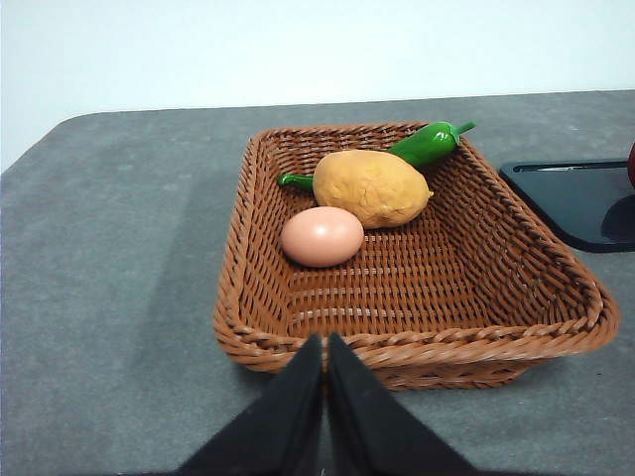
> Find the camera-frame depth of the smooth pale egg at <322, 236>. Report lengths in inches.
The smooth pale egg at <322, 236> sits about 12.3 inches away.
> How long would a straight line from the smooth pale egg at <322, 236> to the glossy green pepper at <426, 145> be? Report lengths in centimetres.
I get 14.5 centimetres.
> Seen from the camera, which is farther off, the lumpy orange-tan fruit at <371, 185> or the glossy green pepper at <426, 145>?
The glossy green pepper is the more distant one.
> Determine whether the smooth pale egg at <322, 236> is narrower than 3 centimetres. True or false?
False.
